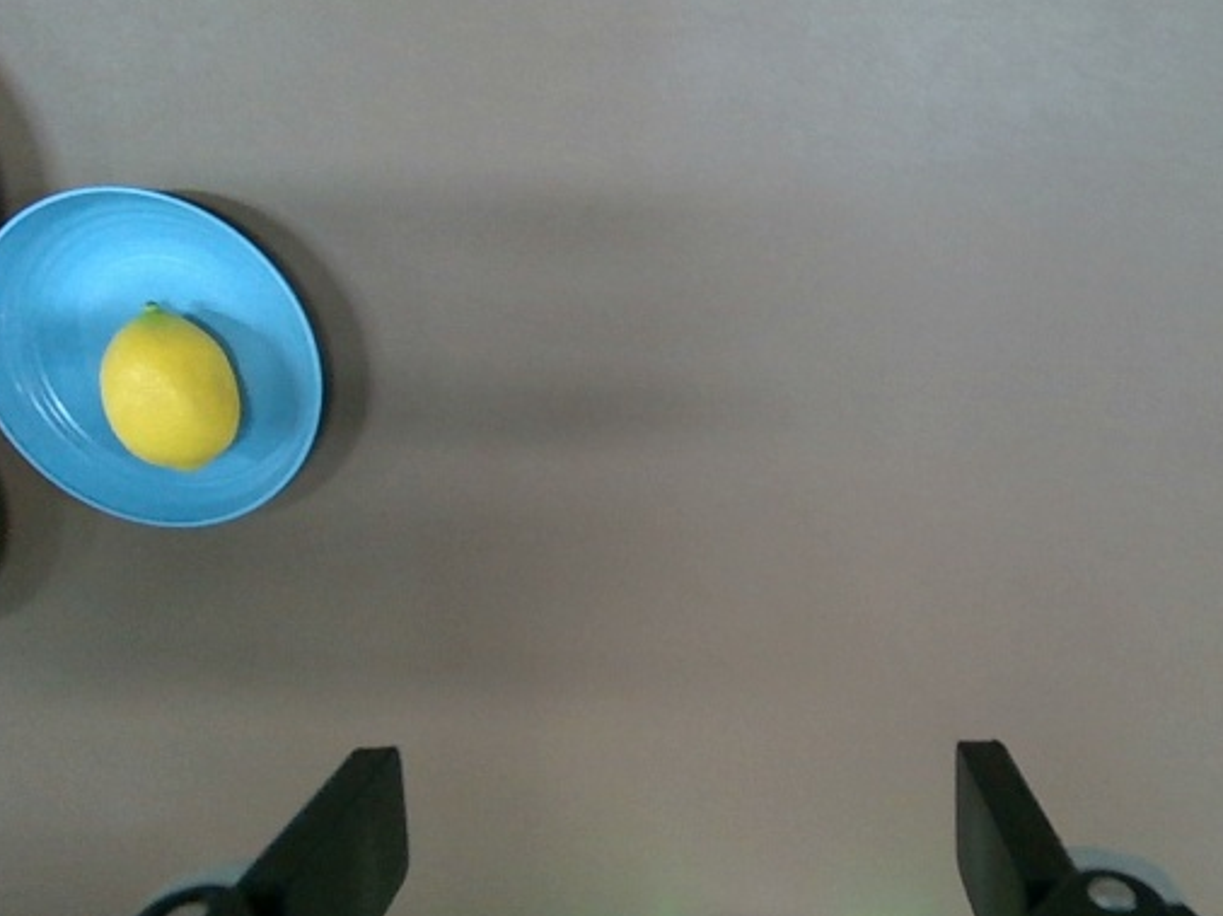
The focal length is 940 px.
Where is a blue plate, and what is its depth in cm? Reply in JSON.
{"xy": [88, 254], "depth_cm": 52.0}
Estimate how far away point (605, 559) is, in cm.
58.4
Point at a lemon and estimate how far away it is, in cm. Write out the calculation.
Position in the image: (167, 380)
Edge pixels: (114, 337), (225, 448)
Size in the image = sqrt((225 - 114)^2 + (448 - 337)^2) = 157 px
Actual size: about 7.9 cm
Distance from the camera = focal length * actual size / size in the image = 940 * 7.9 / 157 = 47.3 cm
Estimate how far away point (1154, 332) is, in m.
0.53
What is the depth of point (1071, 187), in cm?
50.8
